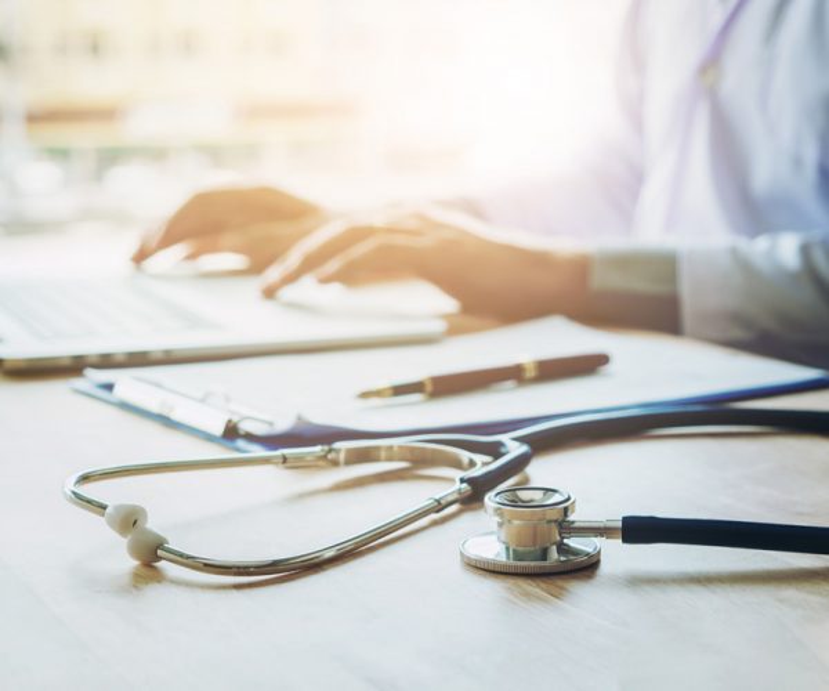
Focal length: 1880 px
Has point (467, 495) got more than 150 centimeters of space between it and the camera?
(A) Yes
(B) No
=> B
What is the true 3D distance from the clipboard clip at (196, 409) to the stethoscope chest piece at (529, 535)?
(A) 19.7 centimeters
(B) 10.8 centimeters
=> A
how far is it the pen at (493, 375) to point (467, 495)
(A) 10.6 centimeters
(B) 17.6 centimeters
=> B
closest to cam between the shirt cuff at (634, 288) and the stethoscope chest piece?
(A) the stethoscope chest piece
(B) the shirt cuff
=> A
